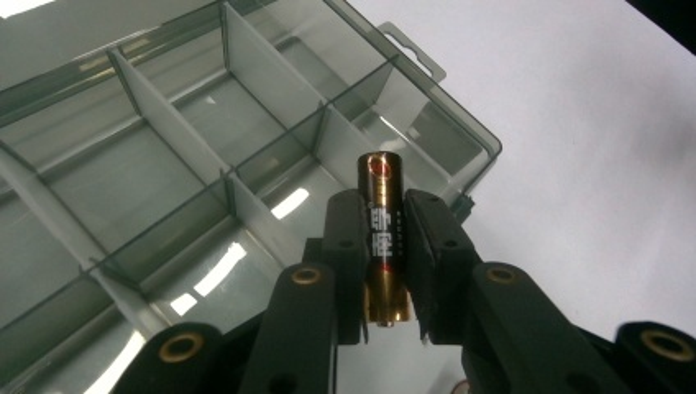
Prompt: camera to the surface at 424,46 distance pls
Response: 23 cm.

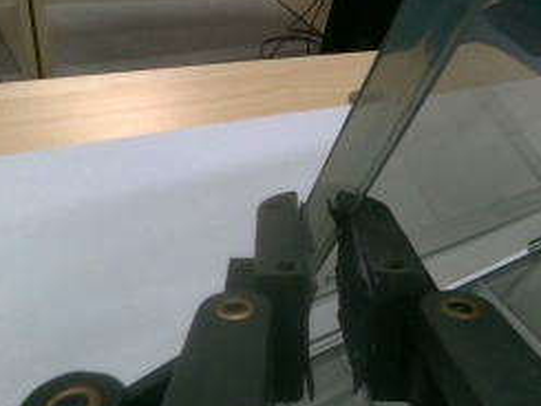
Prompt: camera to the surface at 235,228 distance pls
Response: 24 cm.

